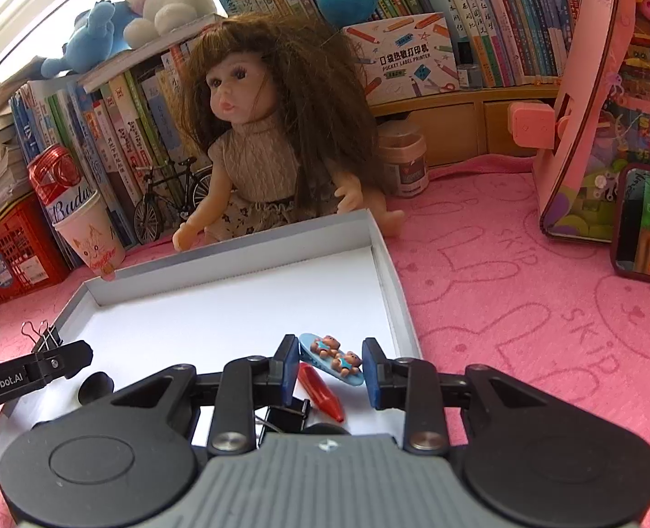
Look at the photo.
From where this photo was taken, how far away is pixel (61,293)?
0.383 m
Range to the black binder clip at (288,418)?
0.155 m
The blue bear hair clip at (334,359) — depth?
0.136 m
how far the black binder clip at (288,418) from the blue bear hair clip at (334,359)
0.047 m
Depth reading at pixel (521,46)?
0.317 m
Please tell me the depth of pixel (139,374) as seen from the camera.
0.214 m
